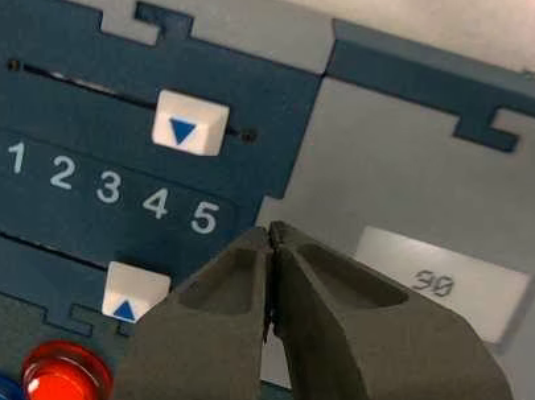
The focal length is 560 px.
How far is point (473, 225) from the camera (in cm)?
15.6
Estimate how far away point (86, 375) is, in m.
0.184
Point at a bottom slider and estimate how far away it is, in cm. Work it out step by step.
Location: (135, 293)
Edge pixels: (128, 320), (141, 268)
Size in the image = sqrt((141 - 128)**2 + (320 - 268)**2) = 54 px
Actual size ~ 1.5 cm
Depth = focal length * actual size / size in the image = 560 * 1.5 / 54 = 15.6 cm
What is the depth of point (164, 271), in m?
0.173
